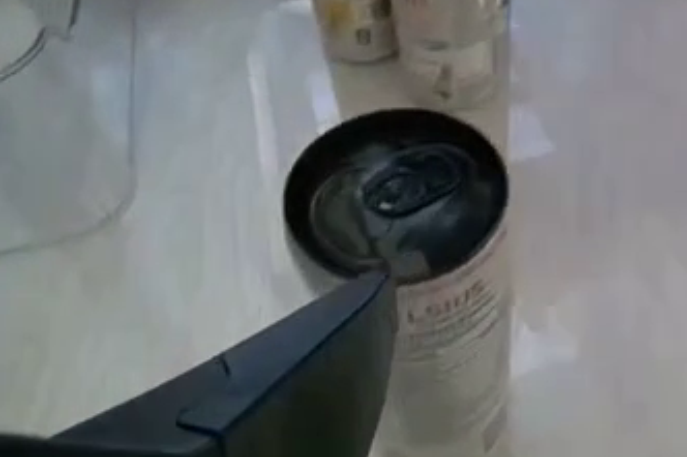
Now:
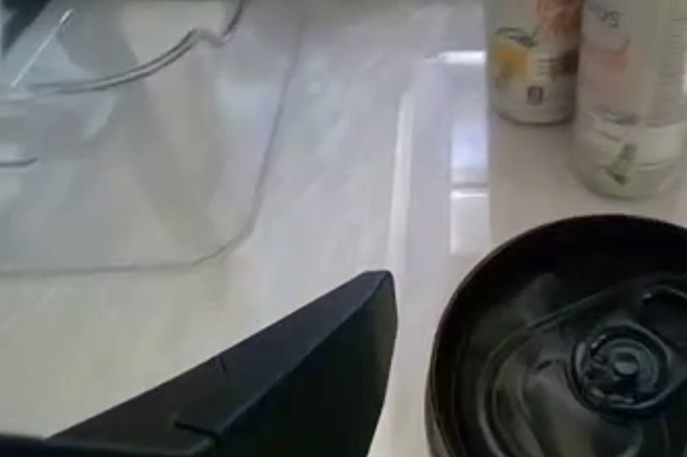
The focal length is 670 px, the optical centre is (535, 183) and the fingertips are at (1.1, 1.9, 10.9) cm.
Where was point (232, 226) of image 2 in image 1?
[115, 196]
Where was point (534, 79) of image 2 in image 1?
[360, 23]
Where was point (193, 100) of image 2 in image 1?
[56, 92]
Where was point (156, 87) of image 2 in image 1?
[12, 86]
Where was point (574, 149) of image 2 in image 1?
[406, 77]
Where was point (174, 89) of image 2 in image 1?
[33, 85]
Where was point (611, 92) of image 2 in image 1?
[421, 25]
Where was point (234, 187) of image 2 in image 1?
[108, 162]
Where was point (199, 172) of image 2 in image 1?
[76, 152]
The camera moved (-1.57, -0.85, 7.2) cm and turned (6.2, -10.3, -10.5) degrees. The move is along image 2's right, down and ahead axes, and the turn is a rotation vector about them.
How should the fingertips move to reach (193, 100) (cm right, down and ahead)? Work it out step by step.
Same point in image 1: (56, 92)
Lens distortion: small
Without the rotation = (56, 92) rotated by (-6.2, 10.3, 10.5) degrees = (238, 104)
Parallax in x = 238 - 193 = 45 px
Pixels from centre = 238 - 535 = -297 px
Depth = (focal length * move right - pixels from centre * move ahead) / parallax = (670 * (-1.57) - (-297) * 7.2) / 45 = (-1051.9 - (-2138.4)) / 45 = 1086.5 / 45 = 24.1 cm
Right of the camera = (x - centre x) * depth / focal length = (193 - 535) * 24.1 / 670 = -12.3 cm
Down from the camera = (y - centre y) * depth / focal length = (100 - 183) * 24.1 / 670 = -3.0 cm
From the fingertips = (right, down, depth) - fingertips = (-12.3, -3.0, 24.1) - (1.1, 1.9, 10.9) = (-13.4, -4.9, 13.2) cm
Would the fingertips close on that exact spot? no
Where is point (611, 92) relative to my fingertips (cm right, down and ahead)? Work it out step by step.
Same point in image 1: (421, 25)
Lens distortion: small
Without the rotation = (421, 25) rotated by (-6.2, 10.3, 10.5) degrees = (566, 94)
Parallax in x = 566 - 611 = -45 px
Pixels from centre = 566 - 535 = 31 px
Depth = (focal length * move right - pixels from centre * move ahead) / parallax = (670 * (-1.57) - 31 * 7.2) / (-45) = (-1051.9 - 223.2) / (-45) = -1275.1 / (-45) = 28.3 cm
Right of the camera = (x - centre x) * depth / focal length = (611 - 535) * 28.3 / 670 = 3.2 cm
Down from the camera = (y - centre y) * depth / focal length = (92 - 183) * 28.3 / 670 = -3.8 cm
From the fingertips = (right, down, depth) - fingertips = (3.2, -3.8, 28.3) - (1.1, 1.9, 10.9) = (2.1, -5.7, 17.4) cm
Would the fingertips close on that exact spot? no
